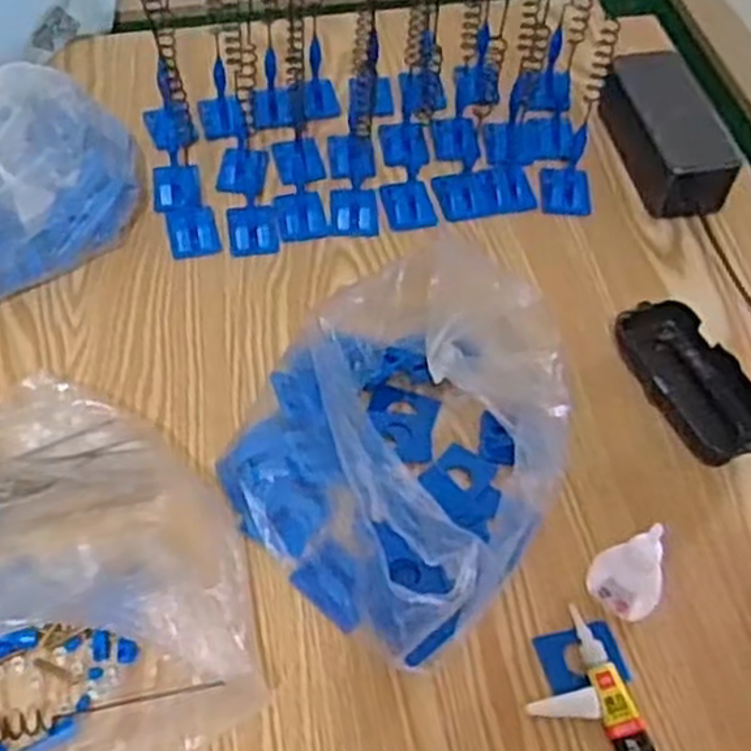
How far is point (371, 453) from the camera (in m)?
0.462
